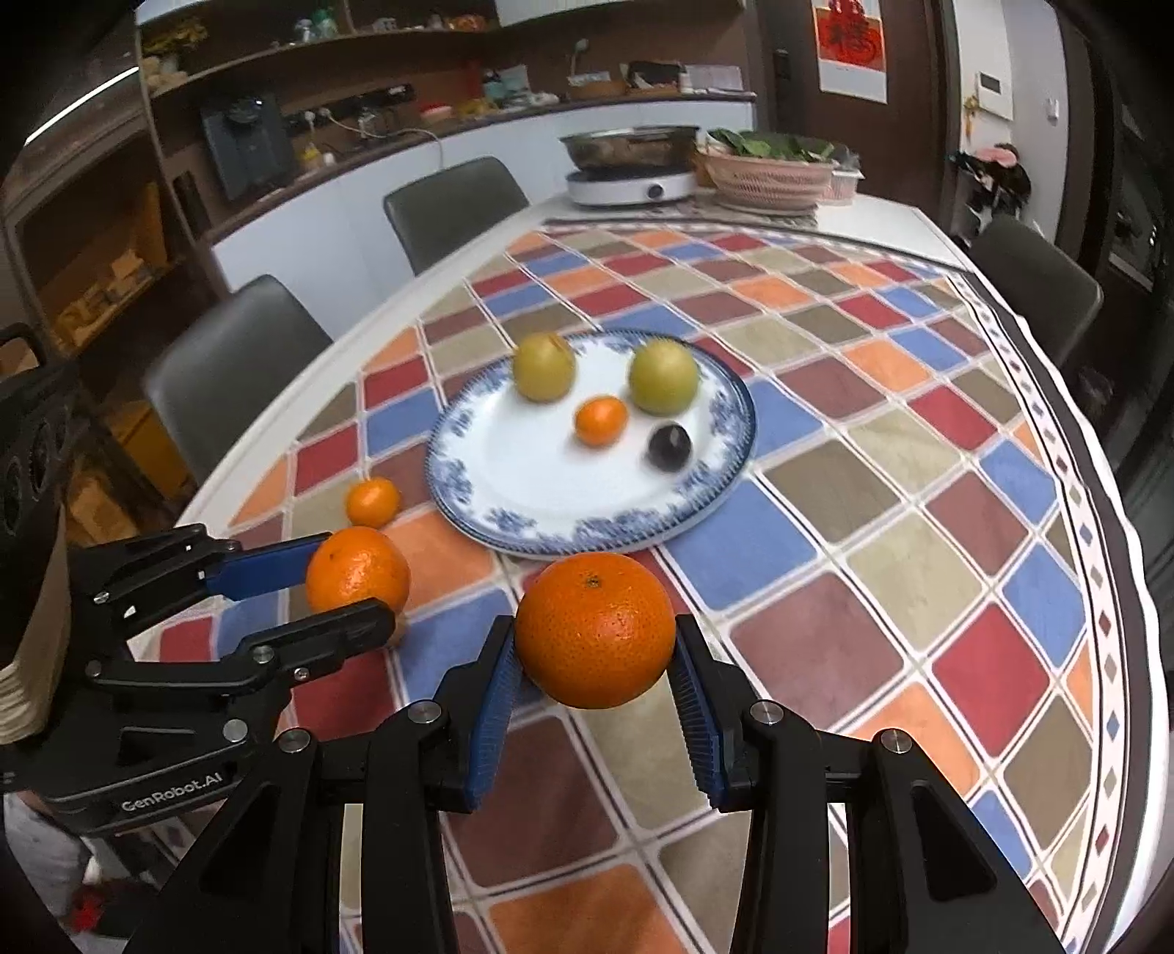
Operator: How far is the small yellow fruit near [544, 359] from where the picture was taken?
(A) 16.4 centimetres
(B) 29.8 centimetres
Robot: (B)
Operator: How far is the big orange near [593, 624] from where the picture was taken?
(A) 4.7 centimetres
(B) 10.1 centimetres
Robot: (B)
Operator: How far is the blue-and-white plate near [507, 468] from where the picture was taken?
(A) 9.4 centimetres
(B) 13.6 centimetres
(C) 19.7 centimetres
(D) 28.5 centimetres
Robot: (D)
